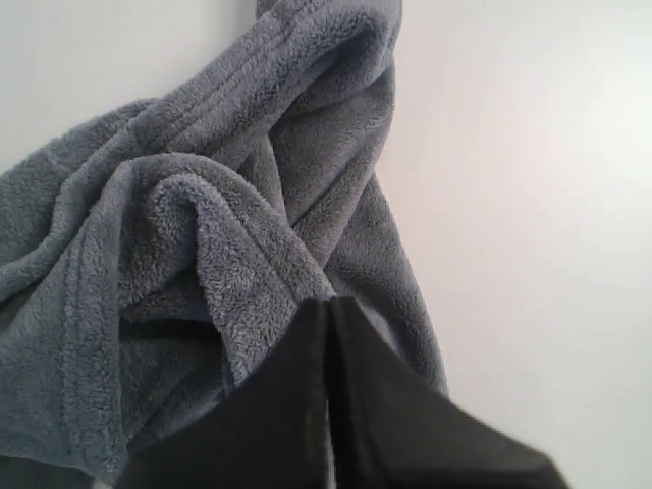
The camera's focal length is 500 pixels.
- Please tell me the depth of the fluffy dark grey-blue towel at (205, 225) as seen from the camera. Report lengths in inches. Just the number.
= 9.2
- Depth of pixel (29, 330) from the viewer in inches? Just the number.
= 8.6
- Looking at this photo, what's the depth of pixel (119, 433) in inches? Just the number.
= 8.9
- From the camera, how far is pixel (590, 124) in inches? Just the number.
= 13.1
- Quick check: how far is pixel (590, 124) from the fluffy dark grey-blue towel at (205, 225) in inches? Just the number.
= 10.2
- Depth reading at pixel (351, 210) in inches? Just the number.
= 11.4
